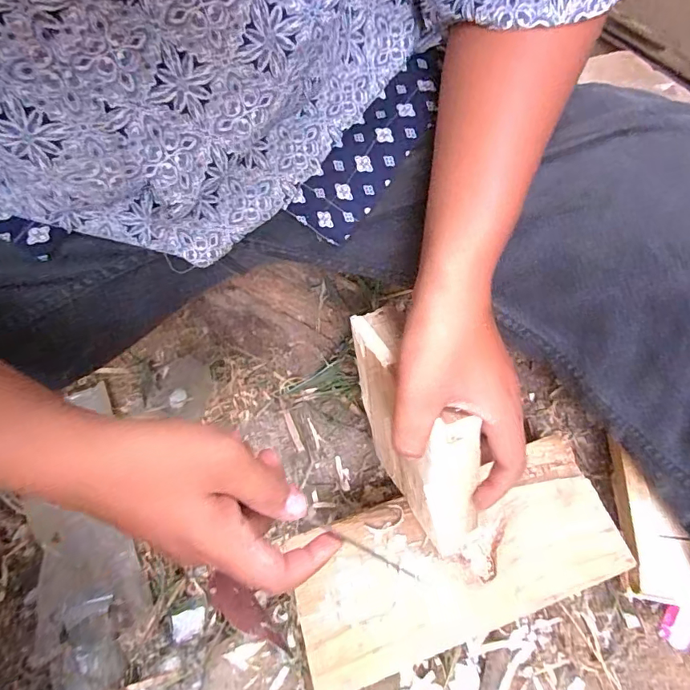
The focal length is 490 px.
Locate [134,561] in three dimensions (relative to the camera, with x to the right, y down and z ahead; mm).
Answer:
(-194, 199, 487)

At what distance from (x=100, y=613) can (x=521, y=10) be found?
21.51 inches

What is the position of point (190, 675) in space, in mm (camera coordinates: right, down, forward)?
(-130, 283, 452)

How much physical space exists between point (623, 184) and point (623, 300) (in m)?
0.078

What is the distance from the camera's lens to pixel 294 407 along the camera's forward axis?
530mm

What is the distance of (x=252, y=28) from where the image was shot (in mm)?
225

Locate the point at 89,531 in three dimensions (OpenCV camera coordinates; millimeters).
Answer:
(-241, 175, 500)

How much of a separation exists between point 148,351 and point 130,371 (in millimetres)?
30

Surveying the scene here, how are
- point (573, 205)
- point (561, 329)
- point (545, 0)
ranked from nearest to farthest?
point (545, 0), point (573, 205), point (561, 329)

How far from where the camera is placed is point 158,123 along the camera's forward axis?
24.7 cm

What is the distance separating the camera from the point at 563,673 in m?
0.411

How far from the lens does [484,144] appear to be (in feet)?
0.873

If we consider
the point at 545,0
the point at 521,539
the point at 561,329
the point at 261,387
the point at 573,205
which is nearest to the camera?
the point at 545,0

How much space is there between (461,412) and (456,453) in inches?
1.21

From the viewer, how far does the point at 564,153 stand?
30.0 cm

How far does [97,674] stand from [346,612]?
0.687 ft

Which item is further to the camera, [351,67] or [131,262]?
[131,262]

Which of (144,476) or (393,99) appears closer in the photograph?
(144,476)

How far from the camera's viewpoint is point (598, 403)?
379 millimetres

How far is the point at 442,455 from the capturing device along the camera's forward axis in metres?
0.305

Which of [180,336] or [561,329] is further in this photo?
[180,336]

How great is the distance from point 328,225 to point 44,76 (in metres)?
0.175

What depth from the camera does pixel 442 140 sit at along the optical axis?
0.955 ft
